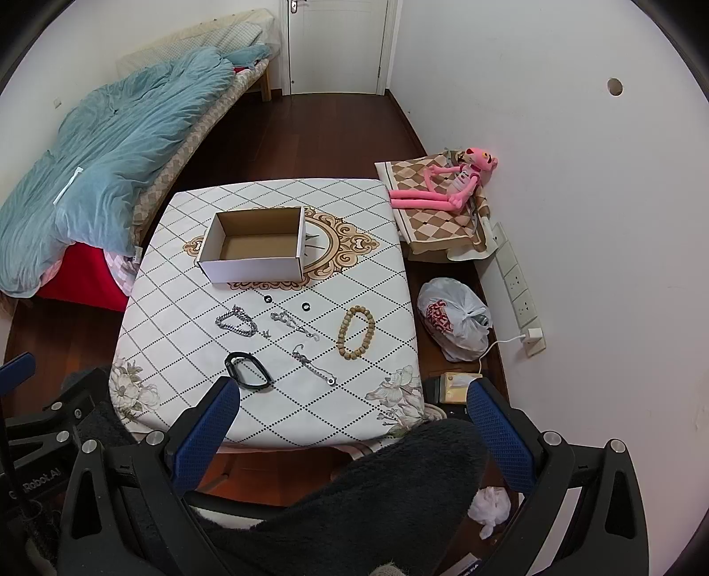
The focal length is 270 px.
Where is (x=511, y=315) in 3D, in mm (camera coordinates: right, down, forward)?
(498, 46, 753)

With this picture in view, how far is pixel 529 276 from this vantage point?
0.662m

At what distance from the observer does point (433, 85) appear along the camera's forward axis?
42.61 inches

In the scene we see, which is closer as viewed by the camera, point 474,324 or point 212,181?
point 474,324

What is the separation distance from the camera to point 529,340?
2.003 ft

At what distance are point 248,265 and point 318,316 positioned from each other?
0.148 meters

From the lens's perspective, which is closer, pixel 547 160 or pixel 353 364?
pixel 353 364

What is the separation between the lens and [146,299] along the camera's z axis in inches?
17.24

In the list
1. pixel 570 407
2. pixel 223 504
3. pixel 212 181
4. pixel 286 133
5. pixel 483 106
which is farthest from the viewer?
pixel 286 133

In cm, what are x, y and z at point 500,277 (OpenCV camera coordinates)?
(48.8, -7.8, 80.7)

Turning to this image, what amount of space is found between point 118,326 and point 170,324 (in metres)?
0.760

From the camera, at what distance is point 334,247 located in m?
0.521

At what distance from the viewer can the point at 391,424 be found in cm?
37.0

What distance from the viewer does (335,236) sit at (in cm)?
53.4

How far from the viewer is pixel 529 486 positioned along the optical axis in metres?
0.053

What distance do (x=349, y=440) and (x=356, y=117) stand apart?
207.8 centimetres

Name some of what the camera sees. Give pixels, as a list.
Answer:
- pink plush toy [448, 186]

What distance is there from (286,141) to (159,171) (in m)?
1.072
